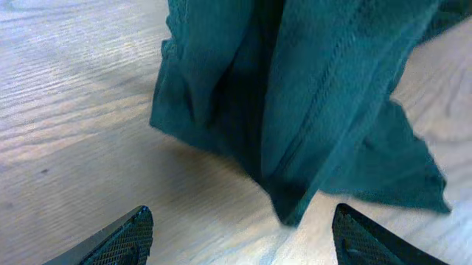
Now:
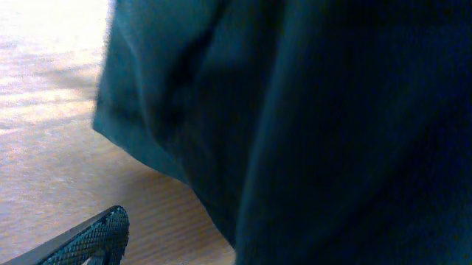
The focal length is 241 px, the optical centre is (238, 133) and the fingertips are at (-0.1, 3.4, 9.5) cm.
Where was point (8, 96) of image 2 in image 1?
[85, 110]
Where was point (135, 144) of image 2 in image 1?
[185, 132]
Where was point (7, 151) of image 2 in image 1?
[96, 148]
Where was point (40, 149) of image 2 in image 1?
[117, 144]
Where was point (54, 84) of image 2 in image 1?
[115, 97]
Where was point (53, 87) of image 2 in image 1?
[114, 99]
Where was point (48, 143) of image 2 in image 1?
[121, 140]
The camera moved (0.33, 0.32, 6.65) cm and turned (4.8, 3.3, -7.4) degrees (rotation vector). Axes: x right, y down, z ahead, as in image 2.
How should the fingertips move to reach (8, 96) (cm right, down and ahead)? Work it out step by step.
In image 1: (85, 110)
Lens distortion: small
With the camera's turn undone = (85, 110) rotated by (-4.8, -3.3, 7.4) degrees = (69, 109)
Disparity in x = 69 - 8 = 61 px
Pixels from centre = 69 - 238 = -169 px
Depth = (focal length * move right - pixels from centre * move ahead) / disparity = (241 * 0.33 - (-169) * 6.65) / 61 = (79.53 - (-1123.85)) / 61 = 1203.38 / 61 = 19.7 cm
Right of the camera ~ -19.1 cm
Down from the camera ~ -3.0 cm
From the fingertips = (right, down, depth) - fingertips = (-19.1, -3.0, 19.7) - (-0.1, 3.4, 9.5) = (-19.0, -6.4, 10.2) cm
Between the fingers? no
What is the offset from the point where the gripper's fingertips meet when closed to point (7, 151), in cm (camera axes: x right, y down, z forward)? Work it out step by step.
In image 1: (96, 148)
Lens distortion: small
With the camera's turn undone = (96, 148) rotated by (-4.8, -3.3, 7.4) degrees = (74, 149)
Disparity in x = 74 - 7 = 67 px
Pixels from centre = 74 - 238 = -164 px
Depth = (focal length * move right - pixels from centre * move ahead) / disparity = (241 * 0.33 - (-164) * 6.65) / 67 = (79.53 - (-1090.6)) / 67 = 1170.13 / 67 = 17.5 cm
Right of the camera ~ -17.1 cm
Down from the camera ~ 1.3 cm
From the fingertips = (right, down, depth) - fingertips = (-17.1, 1.3, 17.5) - (-0.1, 3.4, 9.5) = (-17.0, -2.1, 8.0) cm
Between the fingers? no
